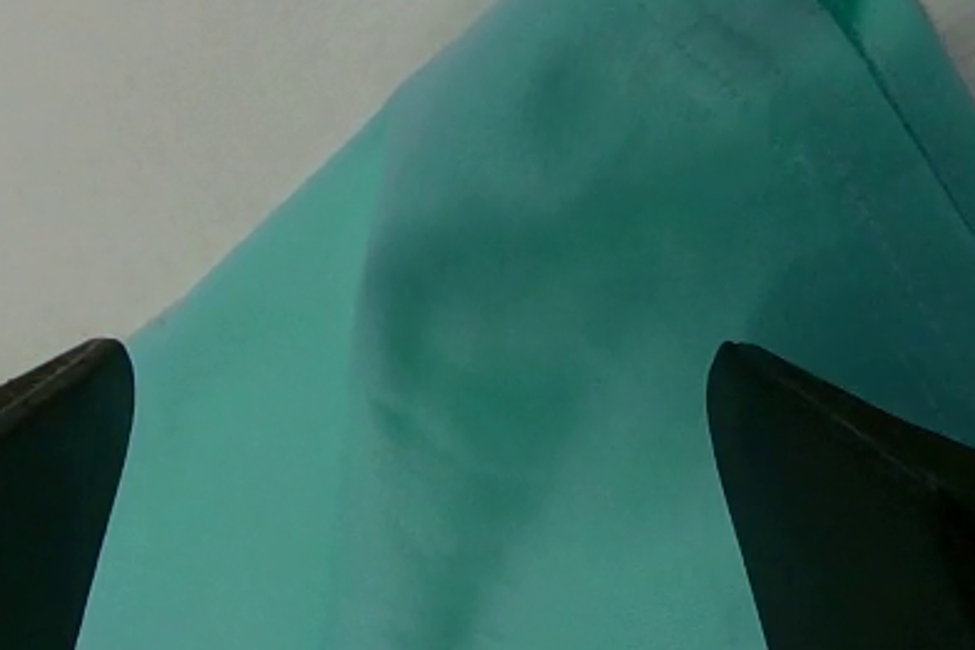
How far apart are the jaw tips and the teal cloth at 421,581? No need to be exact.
I estimate 8 cm.
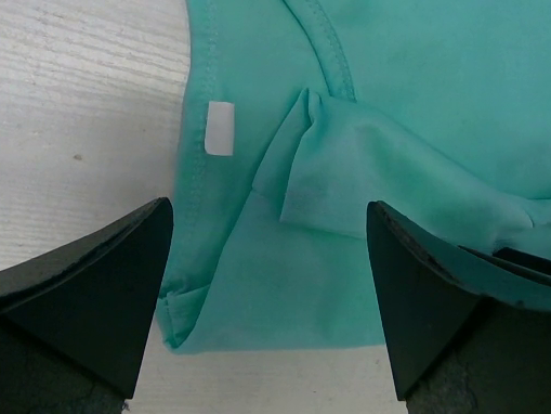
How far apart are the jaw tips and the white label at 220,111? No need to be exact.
I estimate 7 cm.
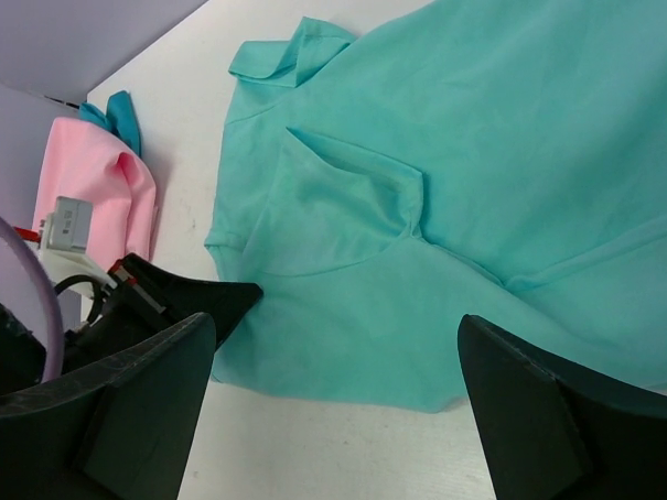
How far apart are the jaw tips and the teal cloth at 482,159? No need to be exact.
I estimate 21 cm.
